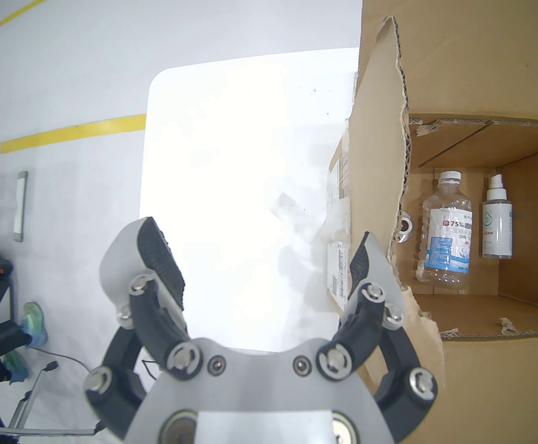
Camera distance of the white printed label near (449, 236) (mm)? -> 282 millimeters or so.
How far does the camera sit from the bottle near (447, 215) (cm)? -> Roughly 28.6 centimeters from the viewpoint.
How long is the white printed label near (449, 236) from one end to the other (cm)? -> About 9.1 centimeters.
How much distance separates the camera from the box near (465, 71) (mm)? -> Close to 180 millimeters.
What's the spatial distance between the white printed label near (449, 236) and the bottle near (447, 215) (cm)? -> The distance is about 3.2 centimeters.
